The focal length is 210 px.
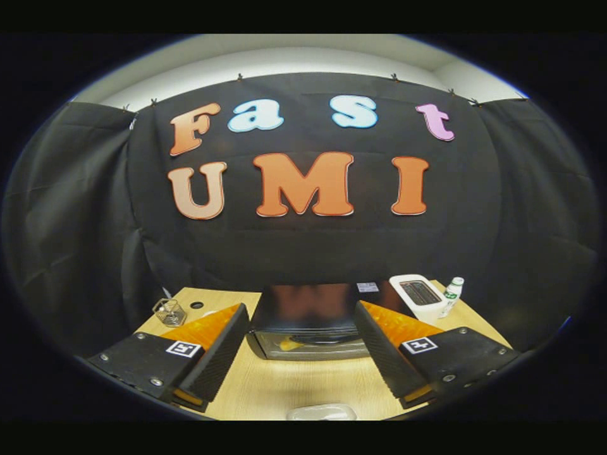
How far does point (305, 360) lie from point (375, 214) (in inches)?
25.71

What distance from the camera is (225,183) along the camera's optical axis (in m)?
0.810

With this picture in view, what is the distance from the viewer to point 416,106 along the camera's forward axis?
66.3cm

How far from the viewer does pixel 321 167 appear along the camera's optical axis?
766mm

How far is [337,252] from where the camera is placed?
850 mm

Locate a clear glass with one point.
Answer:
(170, 311)

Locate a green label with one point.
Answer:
[451,296]

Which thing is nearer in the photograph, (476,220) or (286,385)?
(286,385)

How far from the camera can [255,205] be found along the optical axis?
82.6cm

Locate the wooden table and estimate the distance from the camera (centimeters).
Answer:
[282,385], 34.5 centimeters

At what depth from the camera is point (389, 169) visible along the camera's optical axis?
2.459 ft

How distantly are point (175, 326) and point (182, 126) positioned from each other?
978 mm

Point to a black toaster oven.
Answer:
(308, 316)

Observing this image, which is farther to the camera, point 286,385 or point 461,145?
point 461,145

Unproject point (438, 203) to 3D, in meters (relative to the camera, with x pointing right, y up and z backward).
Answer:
(0.594, 0.129, -0.765)

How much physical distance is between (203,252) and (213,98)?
2.822 ft

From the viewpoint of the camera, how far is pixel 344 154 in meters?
0.745

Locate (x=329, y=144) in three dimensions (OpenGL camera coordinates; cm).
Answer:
(10.0, 37.2, -74.2)

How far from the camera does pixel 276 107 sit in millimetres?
713

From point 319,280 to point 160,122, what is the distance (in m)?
1.238
